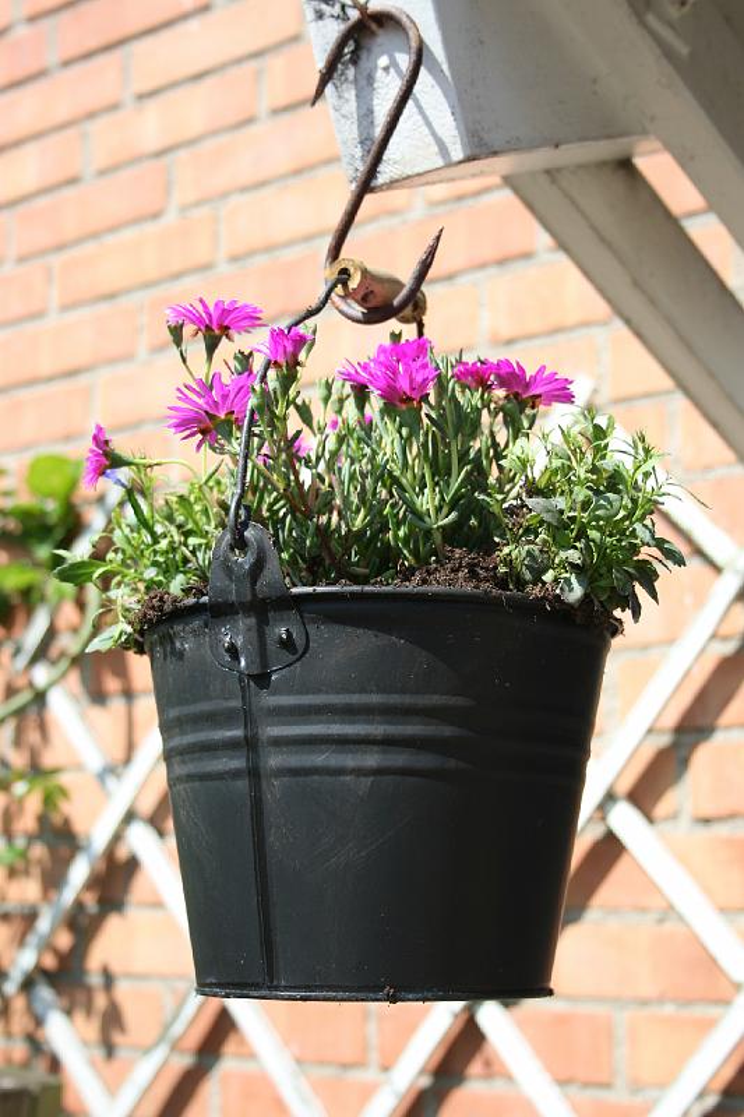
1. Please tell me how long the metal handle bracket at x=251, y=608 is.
0.071 m
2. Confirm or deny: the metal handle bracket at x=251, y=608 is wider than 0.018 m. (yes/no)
Yes
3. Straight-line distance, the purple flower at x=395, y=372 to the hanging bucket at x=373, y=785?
0.206 m
